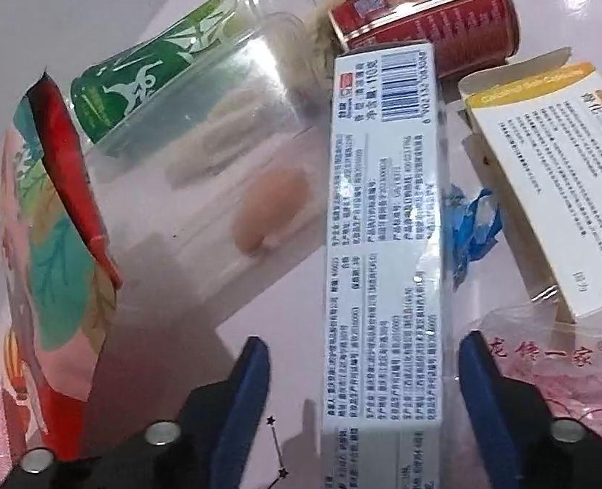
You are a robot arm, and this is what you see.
Checking the point at column 6, row 219 against the point at column 262, row 232, the one with less depth is the point at column 6, row 219.
The camera's distance to the point at column 66, row 13 comes out to 15.3 in.
Along the camera's viewing axis, the point at column 145, row 235 is 11.0 in out.
The z-distance from the camera to the point at column 108, row 288 is 3.7 in.
